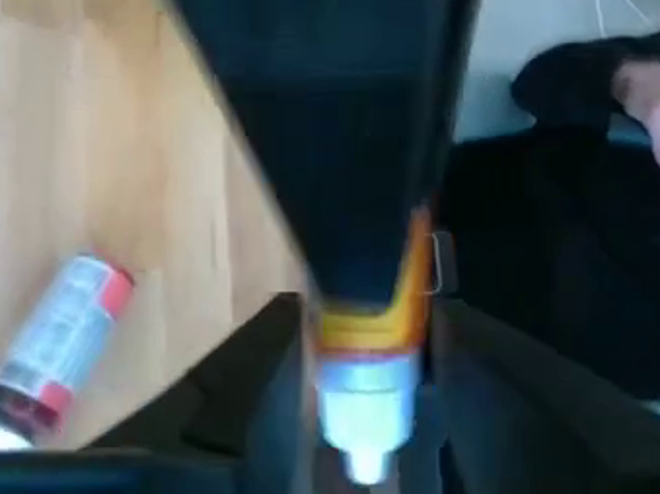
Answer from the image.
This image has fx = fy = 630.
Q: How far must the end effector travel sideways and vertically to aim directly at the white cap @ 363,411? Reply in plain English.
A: Needs 0.00 meters to the left and 0.01 meters down to point at the white cap @ 363,411.
